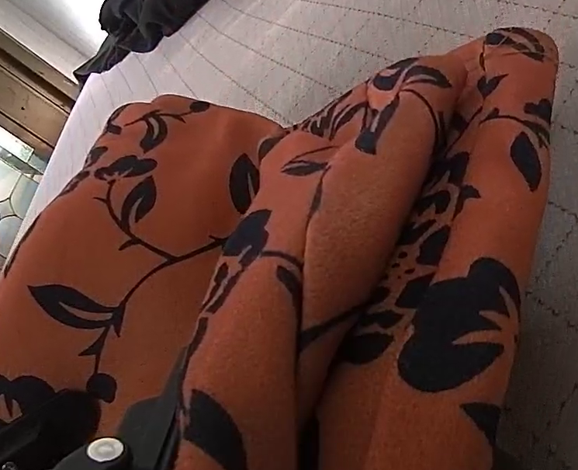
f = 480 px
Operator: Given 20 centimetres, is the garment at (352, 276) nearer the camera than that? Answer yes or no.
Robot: Yes
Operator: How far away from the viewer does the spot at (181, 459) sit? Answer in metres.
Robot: 0.071 metres
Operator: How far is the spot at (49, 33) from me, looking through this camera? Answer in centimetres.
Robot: 116.2 centimetres
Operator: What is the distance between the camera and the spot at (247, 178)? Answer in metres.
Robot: 0.193 metres
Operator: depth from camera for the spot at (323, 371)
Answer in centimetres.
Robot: 8.4 centimetres
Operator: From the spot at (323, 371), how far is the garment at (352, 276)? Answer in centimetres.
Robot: 1.9 centimetres
